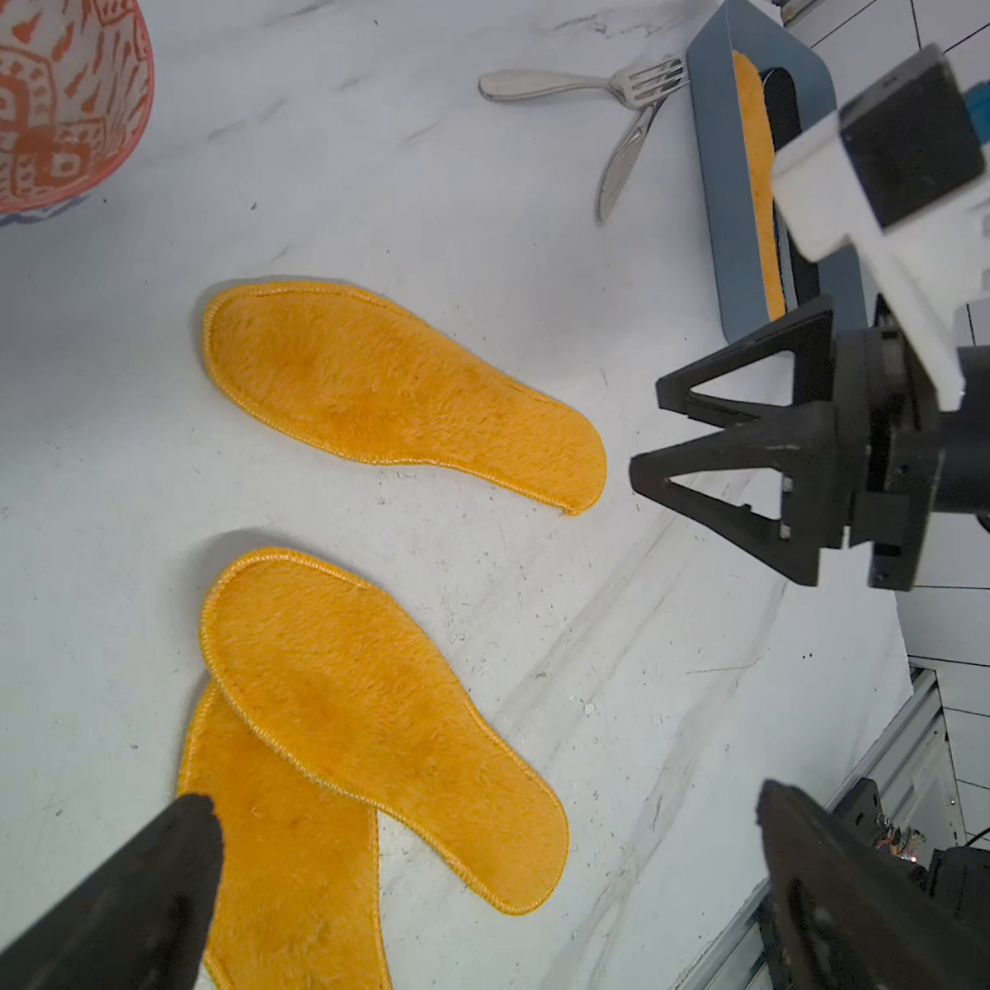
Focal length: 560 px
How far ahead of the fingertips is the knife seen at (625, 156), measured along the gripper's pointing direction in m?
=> 0.405 meters
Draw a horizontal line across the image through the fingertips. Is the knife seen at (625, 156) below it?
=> No
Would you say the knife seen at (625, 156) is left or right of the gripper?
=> Right
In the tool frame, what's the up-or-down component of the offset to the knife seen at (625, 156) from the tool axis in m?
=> Up: 0.113 meters
